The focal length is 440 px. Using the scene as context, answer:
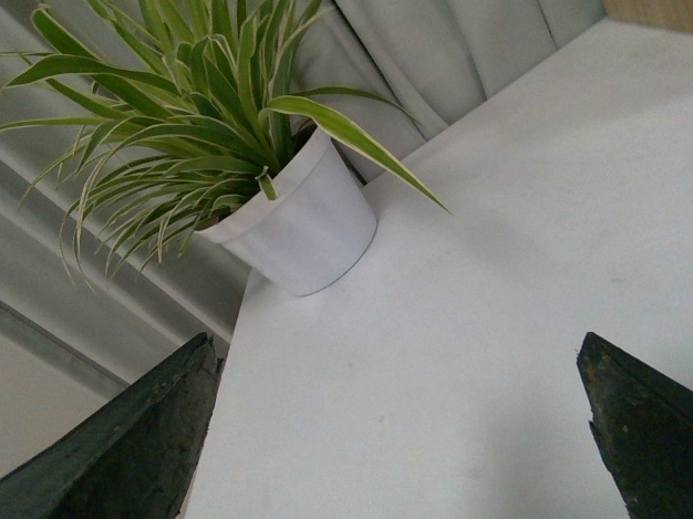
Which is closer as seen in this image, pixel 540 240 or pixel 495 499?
pixel 495 499

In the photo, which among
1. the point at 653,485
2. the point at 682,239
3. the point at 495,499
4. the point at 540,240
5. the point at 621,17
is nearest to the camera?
the point at 653,485

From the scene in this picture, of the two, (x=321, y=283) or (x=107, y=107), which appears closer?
(x=107, y=107)

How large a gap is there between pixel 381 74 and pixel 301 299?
0.272 meters

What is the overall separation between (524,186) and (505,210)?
0.030 metres

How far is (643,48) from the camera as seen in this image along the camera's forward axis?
1.354 ft

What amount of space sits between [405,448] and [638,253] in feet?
0.610

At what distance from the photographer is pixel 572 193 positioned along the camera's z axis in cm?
33.9

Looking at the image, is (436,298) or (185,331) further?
(185,331)

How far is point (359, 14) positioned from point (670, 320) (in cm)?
40.1

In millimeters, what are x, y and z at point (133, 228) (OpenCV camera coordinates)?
(-205, -30, 424)

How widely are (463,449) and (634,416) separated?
18.7 centimetres

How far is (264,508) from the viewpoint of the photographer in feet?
1.033

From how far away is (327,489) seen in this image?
29.0cm

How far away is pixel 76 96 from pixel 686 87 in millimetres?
479

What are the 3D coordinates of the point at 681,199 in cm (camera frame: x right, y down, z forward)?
(20.9, -3.7, 27.3)

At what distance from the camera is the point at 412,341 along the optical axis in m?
0.338

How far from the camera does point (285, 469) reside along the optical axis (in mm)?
329

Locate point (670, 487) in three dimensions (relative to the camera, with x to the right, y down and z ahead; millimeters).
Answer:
(54, 38, 72)

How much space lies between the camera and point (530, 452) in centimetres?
22.3

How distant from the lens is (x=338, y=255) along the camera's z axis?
1.504 ft

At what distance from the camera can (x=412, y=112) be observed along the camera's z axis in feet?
1.748

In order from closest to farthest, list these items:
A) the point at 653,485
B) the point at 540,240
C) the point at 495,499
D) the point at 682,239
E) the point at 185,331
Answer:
the point at 653,485 → the point at 495,499 → the point at 682,239 → the point at 540,240 → the point at 185,331
